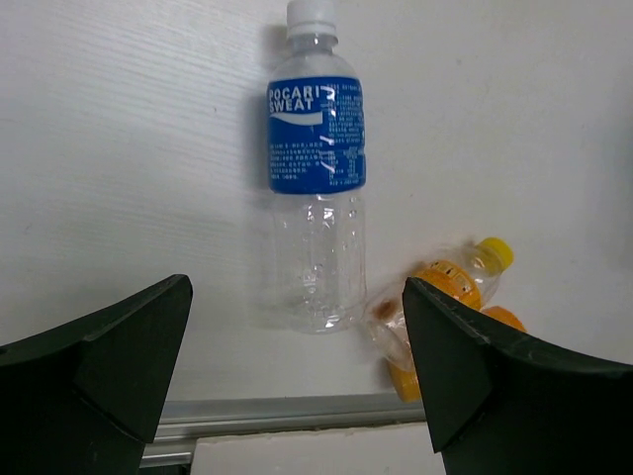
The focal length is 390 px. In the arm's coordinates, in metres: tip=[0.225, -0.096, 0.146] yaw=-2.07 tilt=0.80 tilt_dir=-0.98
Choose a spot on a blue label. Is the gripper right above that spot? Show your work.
Blue label: pixel (316, 143)
Where the gripper would land: (218, 231)
Offset right in the image ≈ 0.045 m
Offset up in the image ≈ 0.057 m
Image right, in the arm's axes = (cos(yaw), sin(yaw)) = (cos(-2.07), sin(-2.07)) = (-0.479, -0.878)
Image up, in the arm's axes = (-sin(yaw), cos(yaw)) = (0.878, -0.479)
Move = offset right × image right + offset up × image up = 0.045 × (-0.479, -0.878) + 0.057 × (0.878, -0.479) = (0.028, -0.067) m
New position = tip + move = (0.225, -0.096) + (0.028, -0.067) = (0.253, -0.163) m
Distance to move = √(0.028² + (-0.067)²) = 0.073 m
Lined up (within 0.02 m)? 0.073 ≥ 0.02, so no
